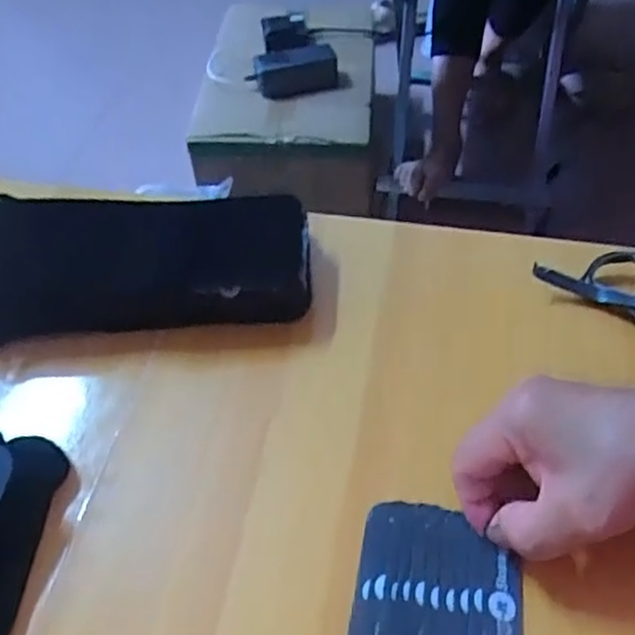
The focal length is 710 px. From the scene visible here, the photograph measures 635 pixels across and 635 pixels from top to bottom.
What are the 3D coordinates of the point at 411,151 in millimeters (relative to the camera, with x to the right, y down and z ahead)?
(205, -354, 1500)

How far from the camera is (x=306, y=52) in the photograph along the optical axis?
3.765ft

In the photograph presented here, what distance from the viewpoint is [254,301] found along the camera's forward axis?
415 millimetres

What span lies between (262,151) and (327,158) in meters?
0.099

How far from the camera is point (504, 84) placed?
1.322 meters

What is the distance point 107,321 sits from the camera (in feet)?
1.383

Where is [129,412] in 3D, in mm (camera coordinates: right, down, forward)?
(-102, 52, 392)

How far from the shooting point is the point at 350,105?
1136 mm

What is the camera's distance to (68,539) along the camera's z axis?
351 mm

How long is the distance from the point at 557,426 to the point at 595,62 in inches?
48.32

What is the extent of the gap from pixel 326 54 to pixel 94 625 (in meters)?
1.019

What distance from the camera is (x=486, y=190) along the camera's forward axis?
1164 millimetres

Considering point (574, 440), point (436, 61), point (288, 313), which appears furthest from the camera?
point (436, 61)

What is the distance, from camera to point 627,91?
141.0cm

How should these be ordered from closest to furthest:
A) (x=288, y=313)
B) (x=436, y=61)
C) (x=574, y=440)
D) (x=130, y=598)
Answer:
(x=574, y=440) < (x=130, y=598) < (x=288, y=313) < (x=436, y=61)

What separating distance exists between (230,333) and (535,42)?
1.295 meters

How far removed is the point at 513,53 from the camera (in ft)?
4.843

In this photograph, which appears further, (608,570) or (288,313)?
(288,313)

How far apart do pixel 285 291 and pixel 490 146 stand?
1.108 meters

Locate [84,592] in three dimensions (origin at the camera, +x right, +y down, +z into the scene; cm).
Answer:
(-10.8, 12.9, 33.4)

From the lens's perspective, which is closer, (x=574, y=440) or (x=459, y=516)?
(x=574, y=440)
